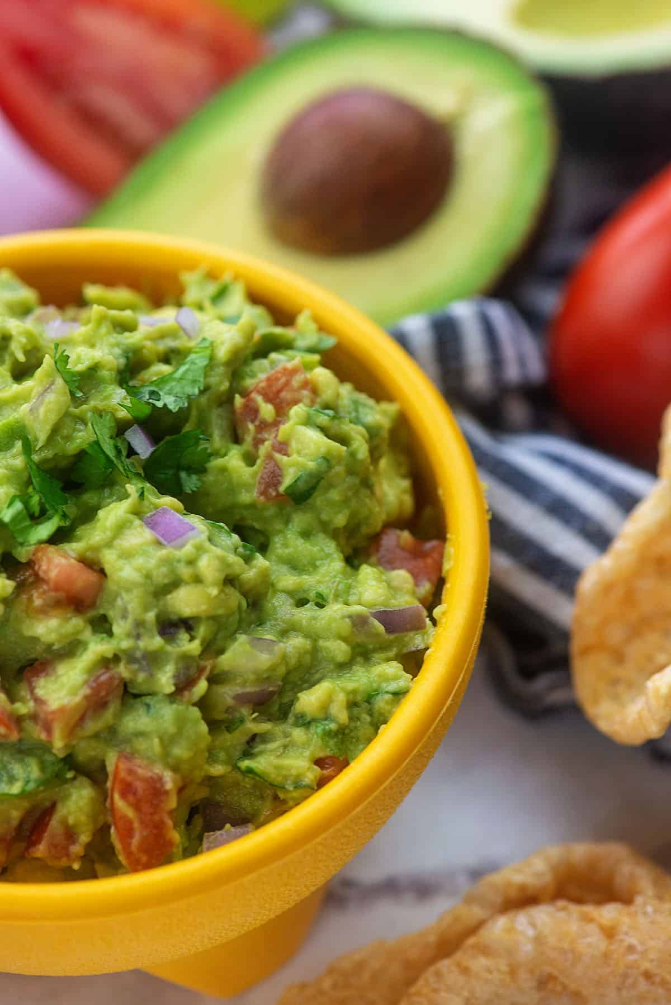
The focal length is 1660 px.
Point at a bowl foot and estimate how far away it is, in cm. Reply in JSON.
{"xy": [245, 953], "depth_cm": 25.1}
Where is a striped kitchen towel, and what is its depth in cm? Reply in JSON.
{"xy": [524, 487], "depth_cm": 28.7}
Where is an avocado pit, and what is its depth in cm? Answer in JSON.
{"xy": [355, 172], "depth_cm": 30.9}
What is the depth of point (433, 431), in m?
0.24
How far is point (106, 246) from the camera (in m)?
0.26
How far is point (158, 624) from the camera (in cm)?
21.2
